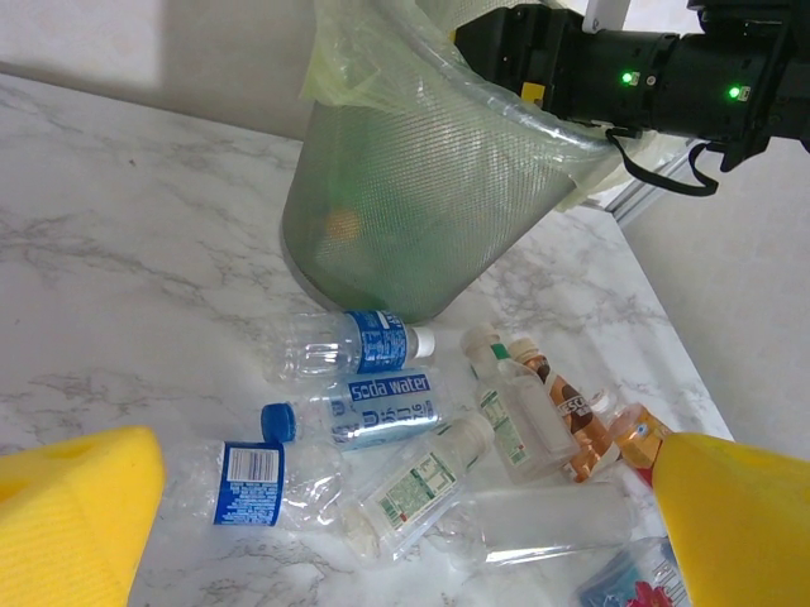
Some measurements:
### If you cropped rows off the top of the photo one at a time, which of the blue-labelled bottle near 324,344 or the white-labelled bottle near 420,481 would disappear first?
The blue-labelled bottle

### Suppose the image is a map with north at the bottom. Is the white-labelled bottle near 420,481 north of the blue-labelled bottle near 324,344?
Yes

### Suppose a fan blew on the blue cap near 276,416 from the side that faces the centre of the picture. Which way would it get pushed, right or left?
Left

### If this photo were rotated a quarter turn counterclockwise, would the white-labelled bottle near 420,481 end up below or above the blue cap near 276,416?
Above

